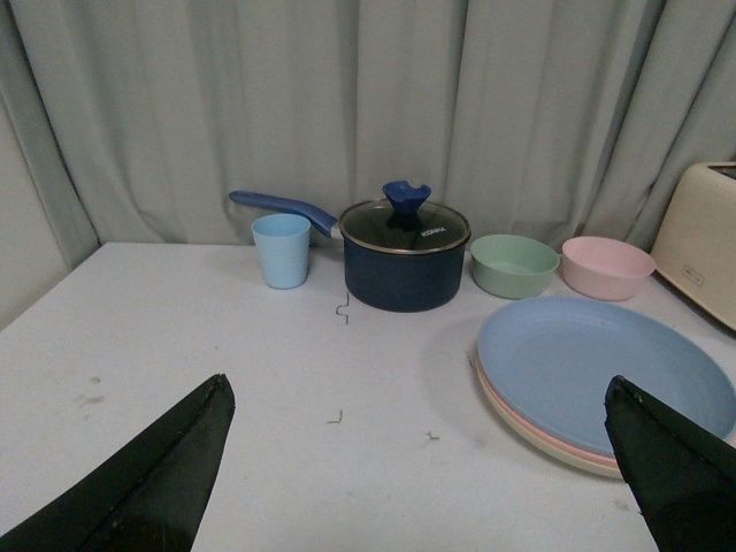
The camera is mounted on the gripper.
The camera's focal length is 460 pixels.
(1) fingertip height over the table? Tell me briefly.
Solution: The drop is 25.8 cm.
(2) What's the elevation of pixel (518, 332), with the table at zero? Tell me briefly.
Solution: It's 2.1 cm up.
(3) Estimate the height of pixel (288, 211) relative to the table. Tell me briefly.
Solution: Its height is 8.7 cm.
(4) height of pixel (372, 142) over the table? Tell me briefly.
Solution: Its height is 17.5 cm.
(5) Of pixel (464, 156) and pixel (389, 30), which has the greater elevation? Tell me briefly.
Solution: Pixel (389, 30) is higher.
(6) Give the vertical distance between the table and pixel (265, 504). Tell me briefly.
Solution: Its height is 0.0 cm.
